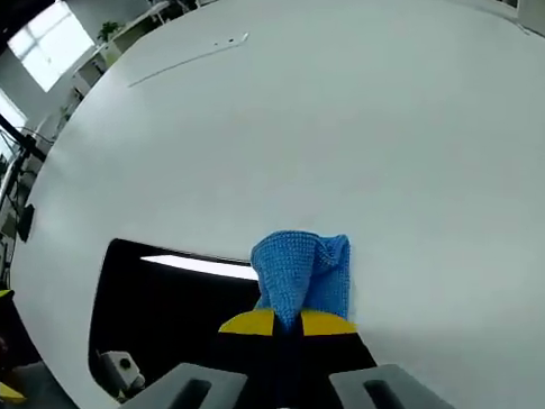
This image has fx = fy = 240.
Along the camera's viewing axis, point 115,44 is 90.9 inches out.
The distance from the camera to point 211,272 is 6.2 inches.
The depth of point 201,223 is 7.2 inches.
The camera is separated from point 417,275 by 4.8 inches.
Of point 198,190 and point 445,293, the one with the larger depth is point 198,190.
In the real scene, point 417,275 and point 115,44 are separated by 160.6 inches, point to point.
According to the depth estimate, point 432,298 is 4.4 inches from the camera.
